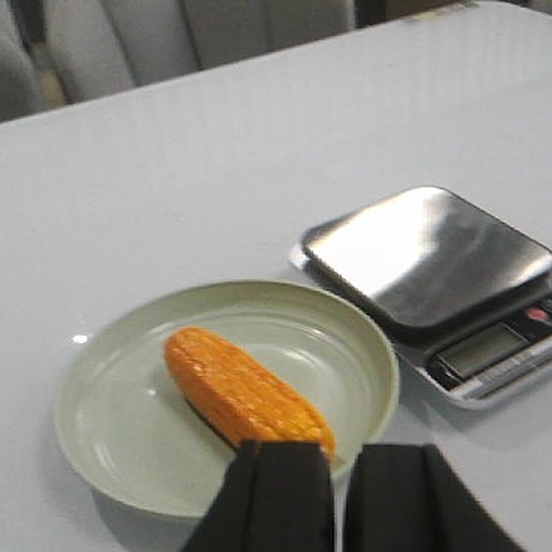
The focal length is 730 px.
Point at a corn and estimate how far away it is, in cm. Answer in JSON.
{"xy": [234, 391], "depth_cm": 39.6}
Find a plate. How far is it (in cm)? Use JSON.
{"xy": [132, 433], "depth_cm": 42.5}
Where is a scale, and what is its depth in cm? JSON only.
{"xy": [473, 302], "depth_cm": 46.2}
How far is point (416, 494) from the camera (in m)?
0.099
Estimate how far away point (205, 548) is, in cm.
8.6
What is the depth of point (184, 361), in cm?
42.1
